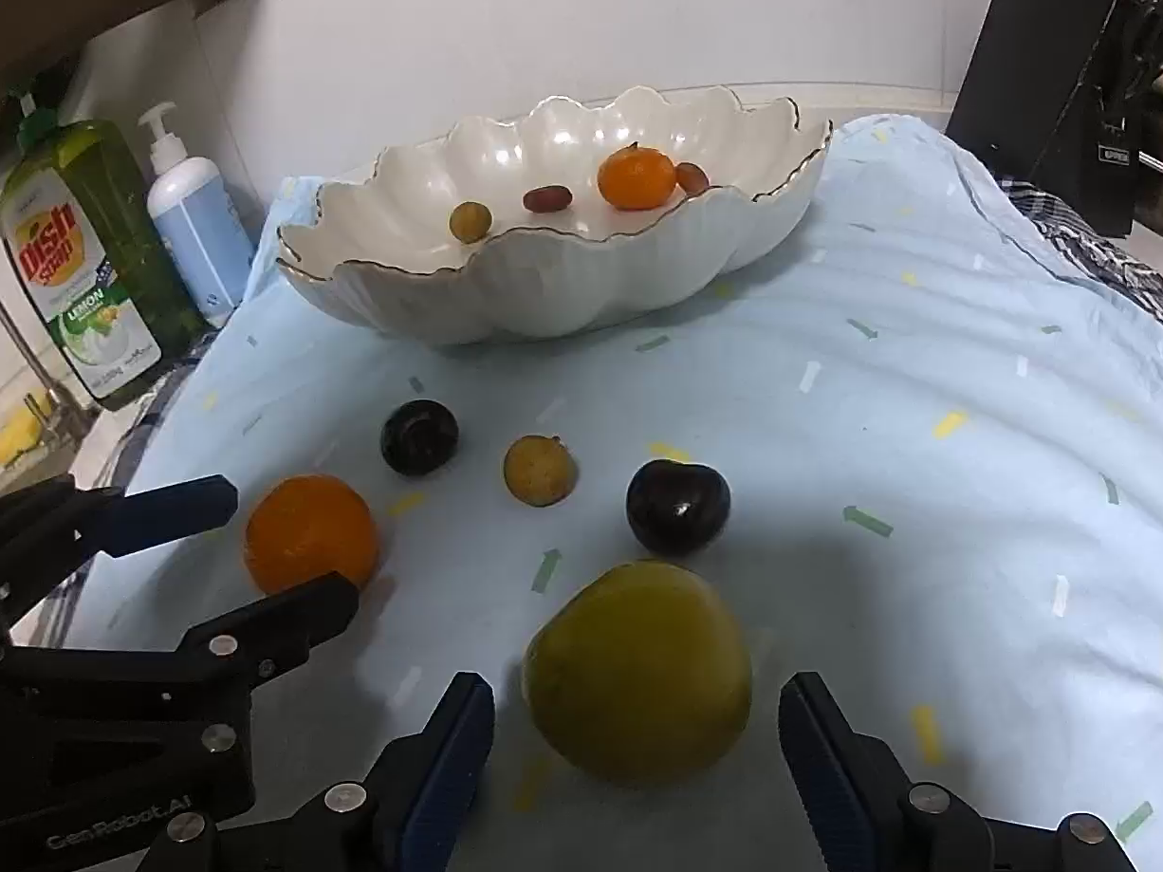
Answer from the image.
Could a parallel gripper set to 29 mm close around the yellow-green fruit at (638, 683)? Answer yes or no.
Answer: no
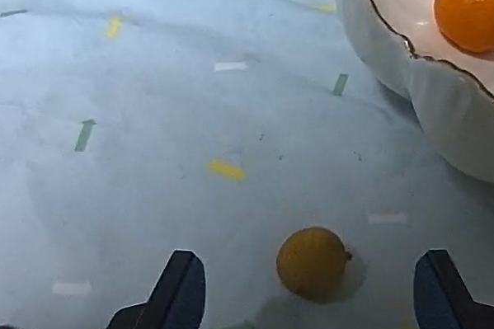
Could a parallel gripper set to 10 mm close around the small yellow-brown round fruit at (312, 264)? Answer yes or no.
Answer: no
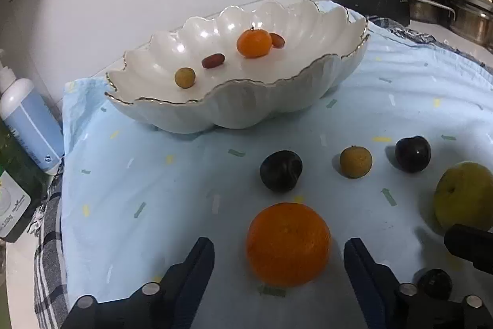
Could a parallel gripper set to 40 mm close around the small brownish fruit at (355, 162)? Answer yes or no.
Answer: yes
